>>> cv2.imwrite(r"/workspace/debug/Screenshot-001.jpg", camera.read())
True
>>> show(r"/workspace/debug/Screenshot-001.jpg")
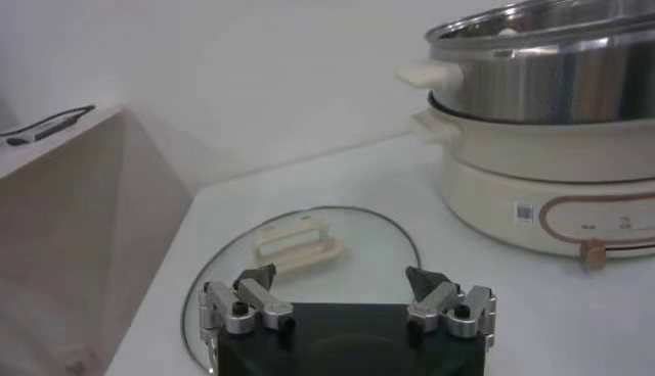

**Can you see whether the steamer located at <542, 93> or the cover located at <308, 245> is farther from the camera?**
The cover lies farther out.

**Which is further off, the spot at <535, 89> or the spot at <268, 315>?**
The spot at <535, 89> lies farther out.

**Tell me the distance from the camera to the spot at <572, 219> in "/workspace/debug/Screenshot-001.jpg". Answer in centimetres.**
About 30.9cm.

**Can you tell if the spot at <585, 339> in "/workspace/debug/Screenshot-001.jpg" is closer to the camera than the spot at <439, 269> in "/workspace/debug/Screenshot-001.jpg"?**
yes

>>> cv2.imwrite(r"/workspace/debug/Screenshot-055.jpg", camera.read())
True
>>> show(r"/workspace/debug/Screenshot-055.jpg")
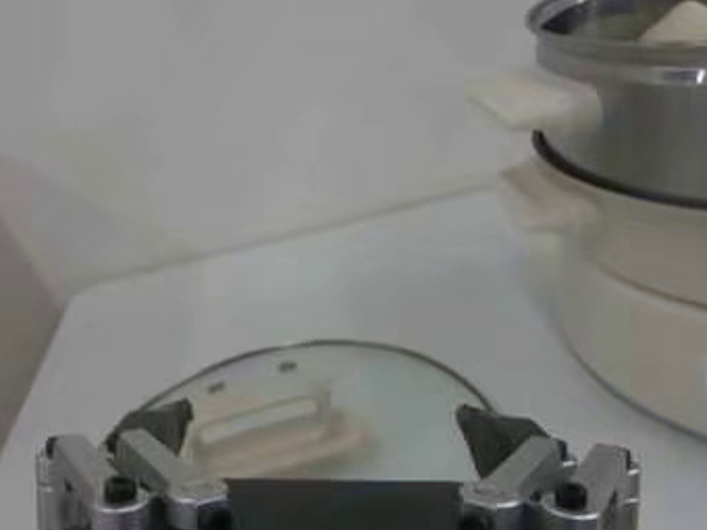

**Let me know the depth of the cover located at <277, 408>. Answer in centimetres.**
It's 39.1cm away.

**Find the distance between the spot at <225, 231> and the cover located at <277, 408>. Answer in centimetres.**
I'd say 35.5cm.

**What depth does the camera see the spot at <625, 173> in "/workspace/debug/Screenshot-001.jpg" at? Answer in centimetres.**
27.5cm from the camera.

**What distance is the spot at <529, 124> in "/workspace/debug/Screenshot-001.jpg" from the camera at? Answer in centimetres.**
Somewhere near 28.4cm.

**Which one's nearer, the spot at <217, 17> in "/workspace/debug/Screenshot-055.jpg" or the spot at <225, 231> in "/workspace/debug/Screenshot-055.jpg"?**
The spot at <217, 17> in "/workspace/debug/Screenshot-055.jpg" is closest.

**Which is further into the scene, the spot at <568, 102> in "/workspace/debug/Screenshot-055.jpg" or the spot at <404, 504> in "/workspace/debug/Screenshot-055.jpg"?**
The spot at <568, 102> in "/workspace/debug/Screenshot-055.jpg" is further.

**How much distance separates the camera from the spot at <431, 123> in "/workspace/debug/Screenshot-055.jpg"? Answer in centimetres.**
It's about 69.3cm away.

